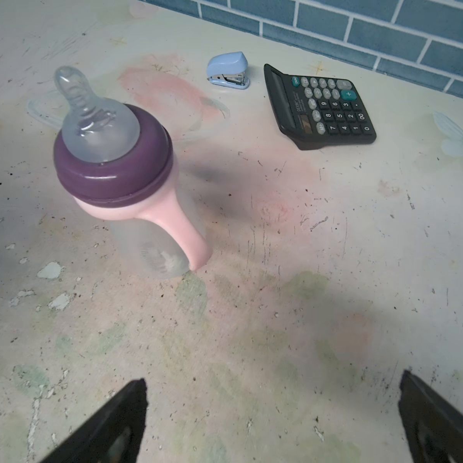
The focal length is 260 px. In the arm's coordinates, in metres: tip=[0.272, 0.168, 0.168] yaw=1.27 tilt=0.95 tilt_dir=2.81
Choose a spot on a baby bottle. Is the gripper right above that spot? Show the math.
Baby bottle: pixel (115, 159)
Spot straight below the gripper: (261, 389)
Error right in the picture ~ -0.086 m
Error up in the picture ~ 0.105 m
Picture right, in the arm's axes = (cos(yaw), sin(yaw)) = (cos(1.27), sin(1.27)) = (0.296, 0.955)
Picture up, in the arm's axes = (-sin(yaw), cos(yaw)) = (-0.955, 0.296)
Move = error right * picture right + error up * picture up = -0.086 * (0.296, 0.955) + 0.105 * (-0.955, 0.296) = (-0.126, -0.051) m
Target = tip + move = (0.272, 0.168) + (-0.126, -0.051) = (0.146, 0.117) m
Length of the move = sqrt((-0.126)**2 + (-0.051)**2) = 0.136 m
Lined up (within 0.02 m)? 0.136 >= 0.02, so no
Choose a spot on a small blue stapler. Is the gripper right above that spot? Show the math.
Small blue stapler: pixel (225, 68)
Spot straight below the gripper: (261, 389)
Error right in the picture ~ -0.059 m
Error up in the picture ~ 0.387 m
Picture right, in the arm's axes = (cos(yaw), sin(yaw)) = (cos(1.27), sin(1.27)) = (0.296, 0.955)
Picture up, in the arm's axes = (-sin(yaw), cos(yaw)) = (-0.955, 0.296)
Move = error right * picture right + error up * picture up = -0.059 * (0.296, 0.955) + 0.387 * (-0.955, 0.296) = (-0.387, 0.058) m
Target = tip + move = (0.272, 0.168) + (-0.387, 0.058) = (-0.115, 0.226) m
Length of the move = sqrt((-0.387)**2 + 0.058**2) = 0.391 m
Lined up (within 0.02 m)? 0.391 >= 0.02, so no
